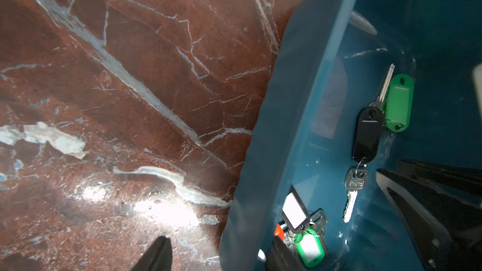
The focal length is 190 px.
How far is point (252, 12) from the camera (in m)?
0.13
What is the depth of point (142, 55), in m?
0.11
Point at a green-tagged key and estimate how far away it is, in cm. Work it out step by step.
Position in the image: (399, 102)
Edges: (394, 131), (402, 74)
Span in the image = √((402 - 394)² + (131 - 74)²) = 58 px
Physical span ≈ 4.8 cm
Depth = focal length × physical span / span in the image = 190 × 4.8 / 58 = 15.7 cm
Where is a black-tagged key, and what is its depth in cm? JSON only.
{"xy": [371, 118], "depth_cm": 16.3}
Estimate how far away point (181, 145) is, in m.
0.13
